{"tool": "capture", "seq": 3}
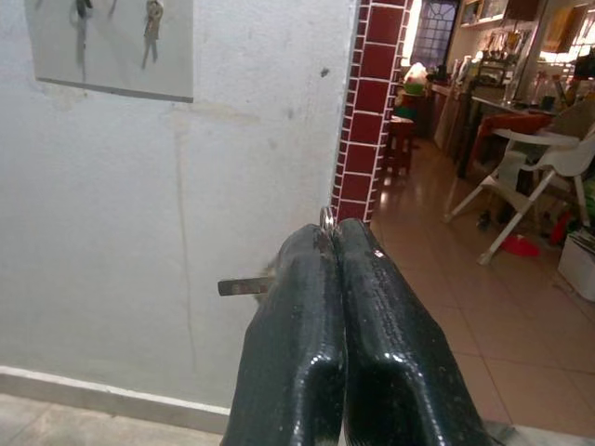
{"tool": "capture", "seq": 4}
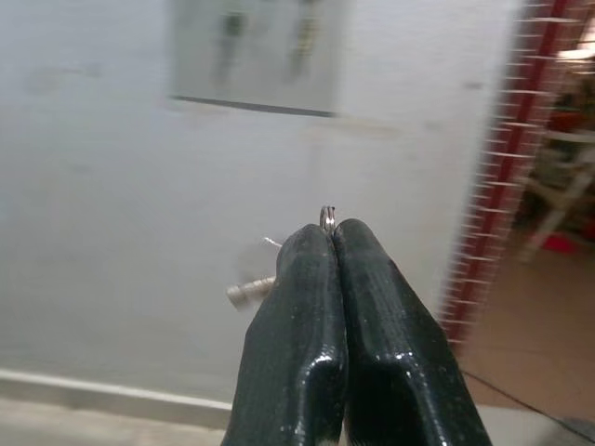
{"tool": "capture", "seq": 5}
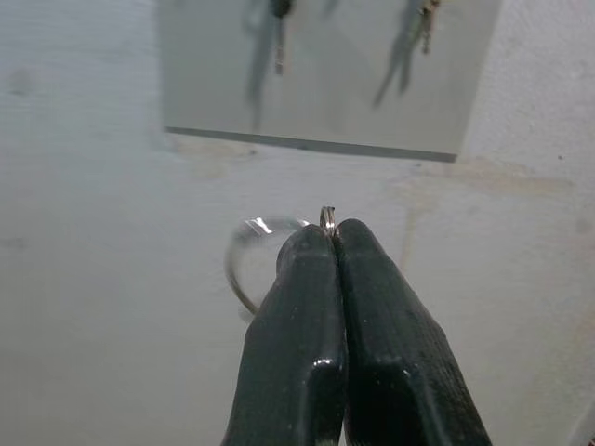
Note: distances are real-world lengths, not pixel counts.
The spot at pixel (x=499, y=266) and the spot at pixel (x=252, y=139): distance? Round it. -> ~30cm.
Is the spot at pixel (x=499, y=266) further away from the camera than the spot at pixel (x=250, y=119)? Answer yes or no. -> Yes.
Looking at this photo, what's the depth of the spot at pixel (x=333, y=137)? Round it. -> ~36cm.
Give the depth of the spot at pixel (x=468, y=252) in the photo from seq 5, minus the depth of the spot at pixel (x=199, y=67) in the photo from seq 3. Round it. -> -21cm.
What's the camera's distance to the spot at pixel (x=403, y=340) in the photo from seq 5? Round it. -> ~6cm.
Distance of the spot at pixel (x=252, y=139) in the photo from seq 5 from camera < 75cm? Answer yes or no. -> Yes.
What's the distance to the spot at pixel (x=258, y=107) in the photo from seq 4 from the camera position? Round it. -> ~66cm.
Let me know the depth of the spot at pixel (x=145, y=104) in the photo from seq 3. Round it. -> ~66cm.
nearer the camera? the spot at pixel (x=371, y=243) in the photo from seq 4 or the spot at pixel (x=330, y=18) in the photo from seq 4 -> The spot at pixel (x=371, y=243) in the photo from seq 4.
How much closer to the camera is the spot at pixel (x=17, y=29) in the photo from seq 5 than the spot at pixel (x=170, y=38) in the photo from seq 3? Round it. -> 27cm.
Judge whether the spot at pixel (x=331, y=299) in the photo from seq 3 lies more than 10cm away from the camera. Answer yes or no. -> No.
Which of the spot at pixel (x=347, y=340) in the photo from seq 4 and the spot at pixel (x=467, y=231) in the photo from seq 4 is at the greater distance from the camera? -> The spot at pixel (x=467, y=231) in the photo from seq 4.
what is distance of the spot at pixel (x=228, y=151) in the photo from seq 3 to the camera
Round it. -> ~68cm.
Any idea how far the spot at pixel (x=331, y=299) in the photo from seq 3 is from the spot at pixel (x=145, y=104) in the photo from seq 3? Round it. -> ~69cm.
